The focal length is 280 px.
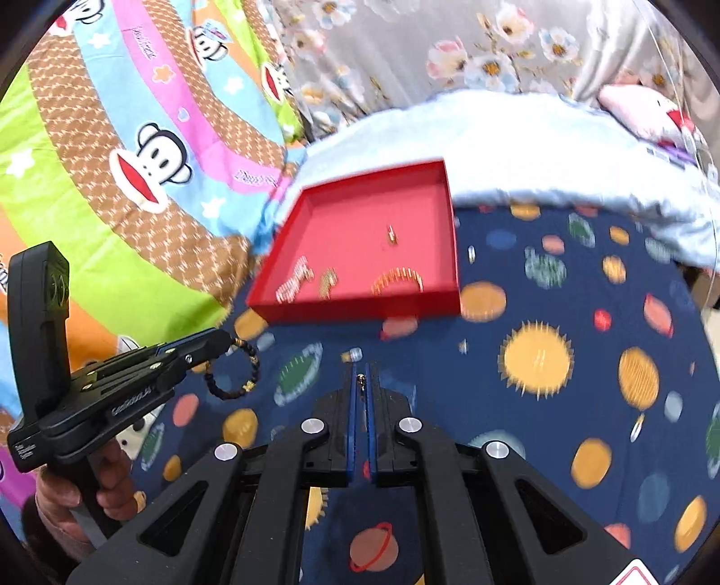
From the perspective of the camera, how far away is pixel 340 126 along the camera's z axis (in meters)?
1.067

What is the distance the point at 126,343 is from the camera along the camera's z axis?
27.6 centimetres

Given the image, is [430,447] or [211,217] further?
[211,217]

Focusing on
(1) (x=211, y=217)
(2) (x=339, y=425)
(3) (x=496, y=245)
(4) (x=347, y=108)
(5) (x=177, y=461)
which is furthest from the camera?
(4) (x=347, y=108)

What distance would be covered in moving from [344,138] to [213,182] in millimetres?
535

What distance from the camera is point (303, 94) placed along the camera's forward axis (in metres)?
0.940

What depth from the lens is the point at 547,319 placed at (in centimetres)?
22.3

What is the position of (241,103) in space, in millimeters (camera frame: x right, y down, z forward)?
(-357, -593, 615)

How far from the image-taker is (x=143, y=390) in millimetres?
96

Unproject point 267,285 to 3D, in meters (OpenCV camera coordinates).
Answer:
(-0.124, -0.022, 0.354)

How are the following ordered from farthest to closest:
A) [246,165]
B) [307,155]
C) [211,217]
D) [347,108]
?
[347,108] > [307,155] > [246,165] > [211,217]

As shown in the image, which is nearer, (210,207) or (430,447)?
(430,447)

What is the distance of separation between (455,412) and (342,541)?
0.134m

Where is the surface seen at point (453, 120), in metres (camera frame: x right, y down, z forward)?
(0.297, -0.587, 0.723)

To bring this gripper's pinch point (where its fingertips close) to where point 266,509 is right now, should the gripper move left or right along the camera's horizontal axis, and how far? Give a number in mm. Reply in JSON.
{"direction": "left", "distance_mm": 22}

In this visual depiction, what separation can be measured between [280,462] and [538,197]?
44.2 cm

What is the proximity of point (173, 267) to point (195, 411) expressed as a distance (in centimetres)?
24.8

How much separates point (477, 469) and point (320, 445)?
46 millimetres

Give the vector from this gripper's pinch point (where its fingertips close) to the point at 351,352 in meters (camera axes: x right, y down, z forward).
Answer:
(-0.011, 0.013, 0.144)

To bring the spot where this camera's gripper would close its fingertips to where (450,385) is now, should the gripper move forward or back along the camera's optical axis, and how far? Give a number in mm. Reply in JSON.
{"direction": "forward", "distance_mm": 87}

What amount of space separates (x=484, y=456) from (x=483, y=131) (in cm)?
77.2

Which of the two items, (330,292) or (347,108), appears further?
(347,108)

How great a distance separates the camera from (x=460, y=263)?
31.6cm

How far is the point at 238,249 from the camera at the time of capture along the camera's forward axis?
0.458m

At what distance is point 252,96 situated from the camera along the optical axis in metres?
0.631

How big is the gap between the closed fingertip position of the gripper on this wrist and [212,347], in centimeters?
11.2

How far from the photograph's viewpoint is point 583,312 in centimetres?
21.0
